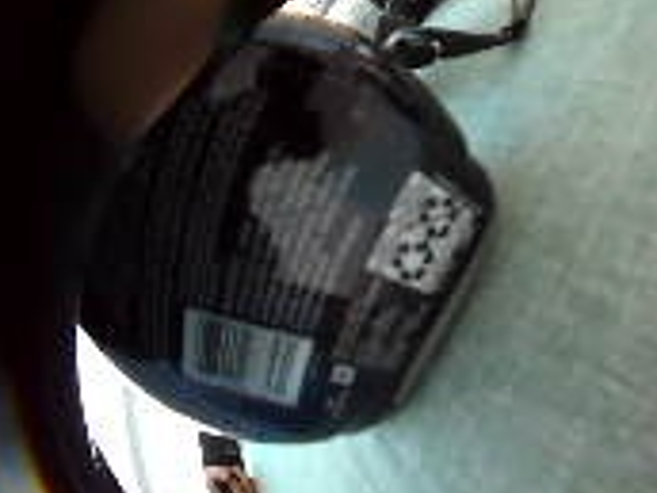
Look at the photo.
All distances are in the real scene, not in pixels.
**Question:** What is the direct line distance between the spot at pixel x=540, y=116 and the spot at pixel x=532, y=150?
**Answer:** Taking depth into account, the spot at pixel x=540, y=116 and the spot at pixel x=532, y=150 are 1.4 cm apart.

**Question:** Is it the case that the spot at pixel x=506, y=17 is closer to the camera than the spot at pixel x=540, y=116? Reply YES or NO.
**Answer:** NO

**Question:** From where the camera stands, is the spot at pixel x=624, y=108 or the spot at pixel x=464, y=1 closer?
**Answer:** In the comparison between the spot at pixel x=624, y=108 and the spot at pixel x=464, y=1, the closer to the camera is the spot at pixel x=624, y=108.

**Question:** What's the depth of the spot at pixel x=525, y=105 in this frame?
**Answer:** Measured from the camera, the spot at pixel x=525, y=105 is 8.4 cm away.

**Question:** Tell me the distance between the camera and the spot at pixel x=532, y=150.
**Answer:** The depth of the spot at pixel x=532, y=150 is 7.5 cm.

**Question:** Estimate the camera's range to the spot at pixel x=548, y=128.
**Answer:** The distance between the camera and the spot at pixel x=548, y=128 comes out to 7.2 cm.

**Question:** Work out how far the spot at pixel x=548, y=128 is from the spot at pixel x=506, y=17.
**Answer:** The actual distance between the spot at pixel x=548, y=128 and the spot at pixel x=506, y=17 is close to 12.6 cm.

